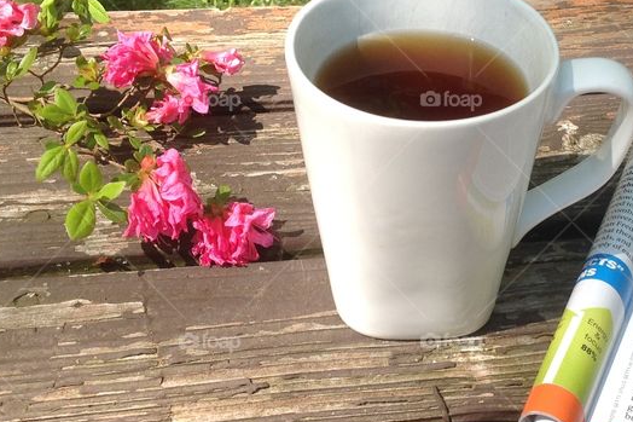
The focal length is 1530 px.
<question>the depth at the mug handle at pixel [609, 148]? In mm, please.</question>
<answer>548 mm</answer>
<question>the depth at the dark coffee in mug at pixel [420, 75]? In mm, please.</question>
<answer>546 mm</answer>
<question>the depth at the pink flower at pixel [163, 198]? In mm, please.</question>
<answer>562 mm</answer>
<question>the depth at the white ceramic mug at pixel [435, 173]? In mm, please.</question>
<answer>487 mm</answer>
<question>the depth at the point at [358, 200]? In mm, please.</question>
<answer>501 mm</answer>
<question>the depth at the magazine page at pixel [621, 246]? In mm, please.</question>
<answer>554 mm</answer>
